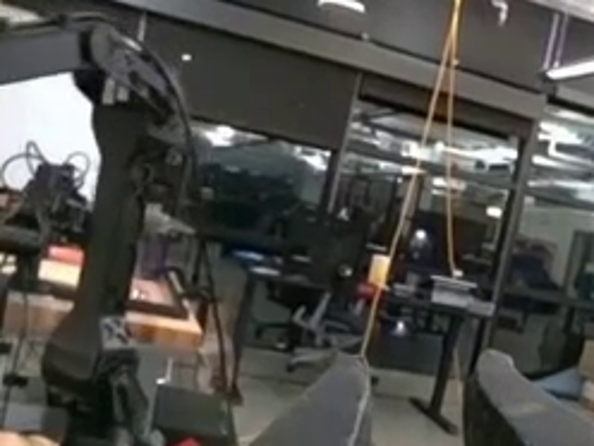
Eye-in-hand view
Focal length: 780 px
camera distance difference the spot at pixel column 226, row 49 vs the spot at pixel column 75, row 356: 3.77 metres.
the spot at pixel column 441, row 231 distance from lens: 4.69 metres.
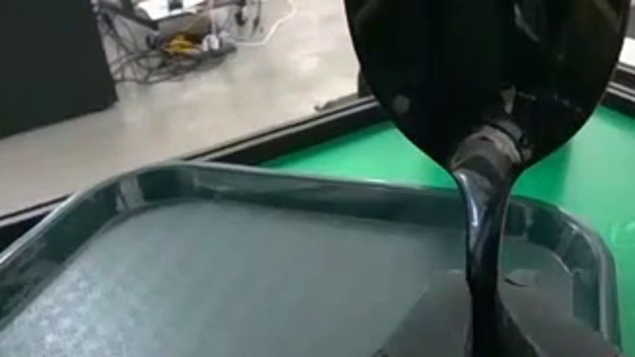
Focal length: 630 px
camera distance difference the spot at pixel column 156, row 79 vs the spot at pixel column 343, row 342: 2.84 metres.
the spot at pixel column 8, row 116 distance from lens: 2.73 metres.
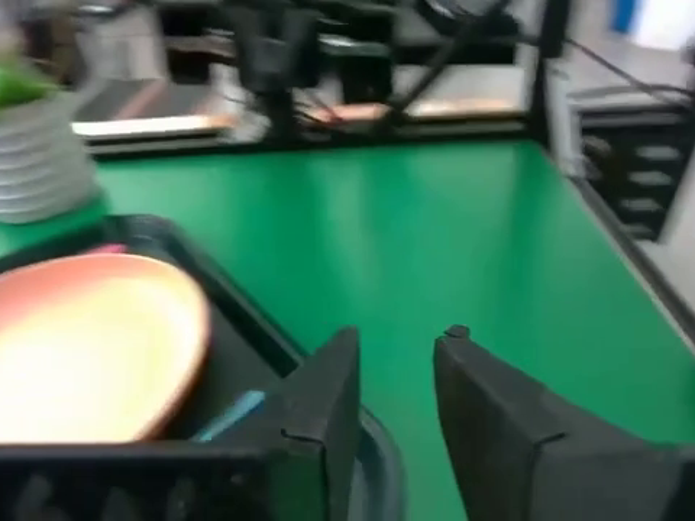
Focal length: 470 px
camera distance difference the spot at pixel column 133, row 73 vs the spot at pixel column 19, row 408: 3.79 metres.
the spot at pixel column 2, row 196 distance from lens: 0.55 metres.
